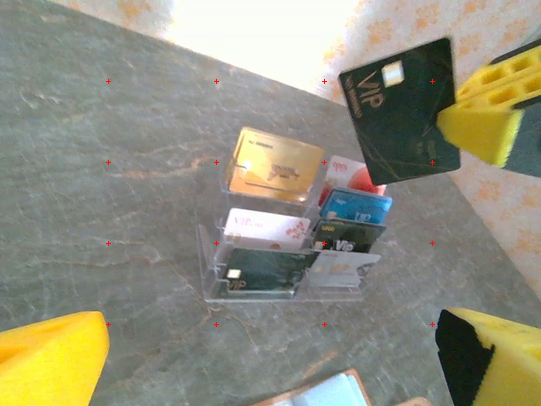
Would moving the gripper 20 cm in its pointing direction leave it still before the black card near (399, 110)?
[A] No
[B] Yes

[A] No

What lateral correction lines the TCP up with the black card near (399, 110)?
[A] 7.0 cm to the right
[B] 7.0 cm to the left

[A] 7.0 cm to the right

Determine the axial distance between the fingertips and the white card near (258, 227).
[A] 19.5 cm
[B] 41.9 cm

[A] 19.5 cm

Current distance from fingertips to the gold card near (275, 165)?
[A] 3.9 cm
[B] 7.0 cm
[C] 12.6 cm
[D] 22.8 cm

[D] 22.8 cm

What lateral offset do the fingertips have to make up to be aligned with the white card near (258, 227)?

1.2 cm to the left

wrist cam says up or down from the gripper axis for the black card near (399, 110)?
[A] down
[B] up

[B] up

